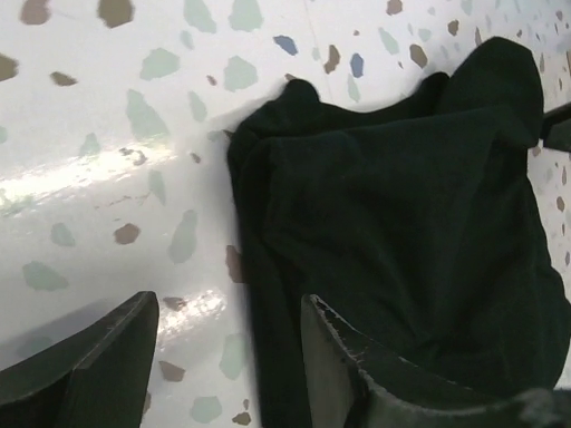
Operator: need to line the fingers up with the black fabric seen at x=395, y=213, which way, left or right?
Robot: Right.
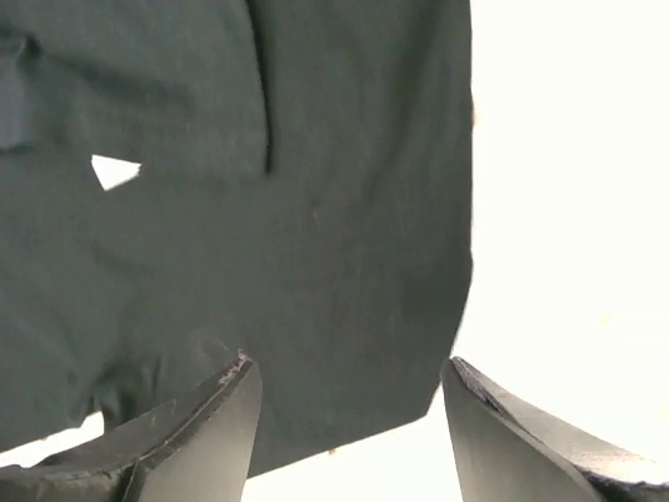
Operator: need to line the fingers up with the black fabric seen at x=291, y=224, which way, left or right?
Robot: Left.
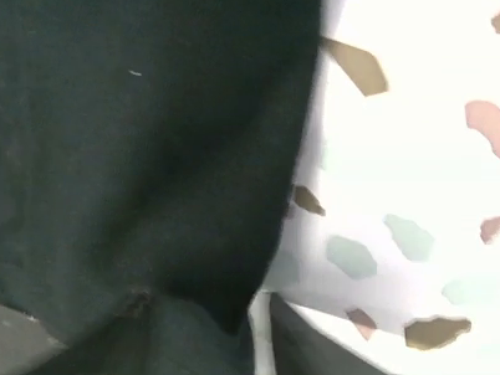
Operator: need to line the fingers up with the black fabric seen at x=55, y=122, which way, left or right?
Robot: Left.
